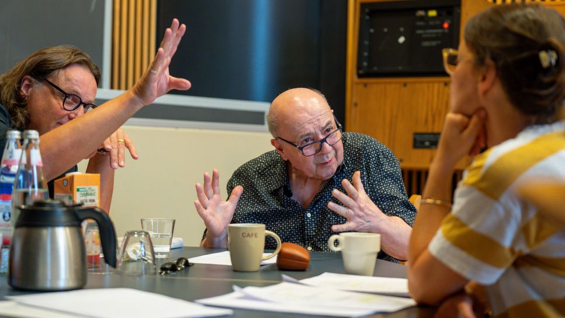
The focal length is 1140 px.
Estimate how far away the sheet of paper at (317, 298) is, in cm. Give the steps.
Endpoints: (241, 289), (414, 305)
Actual span ≈ 34.4 cm
Span in pixels = √((414 − 241)² + (305 − 289)²) = 174 px
Distance = focal length × actual span / span in pixels = 1140 × 34.4 / 174 = 225.4 cm
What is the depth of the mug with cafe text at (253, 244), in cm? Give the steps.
Endpoints: (227, 245), (281, 245)
Actual span ≈ 12.1 cm
Span in pixels = 281 − 227 = 54 px
Distance = focal length × actual span / span in pixels = 1140 × 12.1 / 54 = 255.4 cm
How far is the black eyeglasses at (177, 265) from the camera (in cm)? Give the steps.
Endpoints: (159, 272), (189, 261)
Actual span ≈ 7.3 cm
Span in pixels = √((189 − 159)² + (272 − 261)²) = 32 px
Distance = focal length × actual span / span in pixels = 1140 × 7.3 / 32 = 260.1 cm
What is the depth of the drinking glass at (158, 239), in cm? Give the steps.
Endpoints: (157, 218), (157, 258)
Actual span ≈ 9.9 cm
Span in pixels = 258 − 218 = 40 px
Distance = focal length × actual span / span in pixels = 1140 × 9.9 / 40 = 282.1 cm
